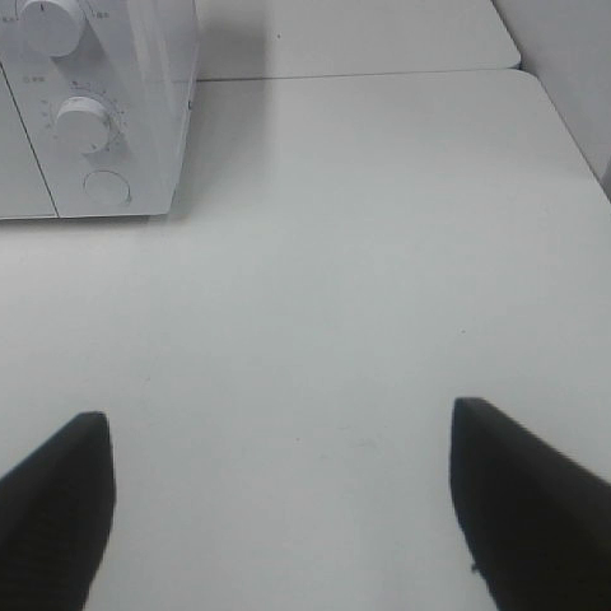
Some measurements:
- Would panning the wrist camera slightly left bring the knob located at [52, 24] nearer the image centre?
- Yes
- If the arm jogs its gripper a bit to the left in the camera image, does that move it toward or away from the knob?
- Toward
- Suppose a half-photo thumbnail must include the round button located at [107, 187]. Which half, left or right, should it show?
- Left
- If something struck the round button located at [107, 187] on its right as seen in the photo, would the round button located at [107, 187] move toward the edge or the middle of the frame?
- The edge
